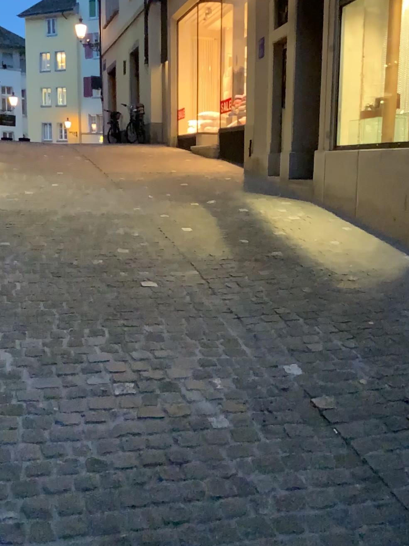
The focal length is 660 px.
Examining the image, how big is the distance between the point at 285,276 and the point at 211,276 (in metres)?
0.52

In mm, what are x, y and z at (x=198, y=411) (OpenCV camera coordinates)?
(-23, 556, 2688)

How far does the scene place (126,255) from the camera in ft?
16.3

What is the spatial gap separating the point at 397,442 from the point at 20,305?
2.18 meters

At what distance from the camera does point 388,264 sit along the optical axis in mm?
4883

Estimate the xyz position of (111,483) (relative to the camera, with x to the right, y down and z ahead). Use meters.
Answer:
(-0.30, 0.67, 2.16)

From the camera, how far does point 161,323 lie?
358 centimetres

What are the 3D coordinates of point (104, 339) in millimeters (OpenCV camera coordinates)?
(-494, 329, 3318)

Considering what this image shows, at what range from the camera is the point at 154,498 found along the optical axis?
210cm

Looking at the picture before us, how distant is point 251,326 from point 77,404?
1253 millimetres

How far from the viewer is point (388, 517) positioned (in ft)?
6.88

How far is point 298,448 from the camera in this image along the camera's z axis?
246 centimetres

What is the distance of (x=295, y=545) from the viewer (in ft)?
6.36

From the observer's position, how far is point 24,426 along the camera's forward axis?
247 centimetres

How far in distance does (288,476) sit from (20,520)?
0.88 m

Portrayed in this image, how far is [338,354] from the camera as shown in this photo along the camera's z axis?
10.9 ft
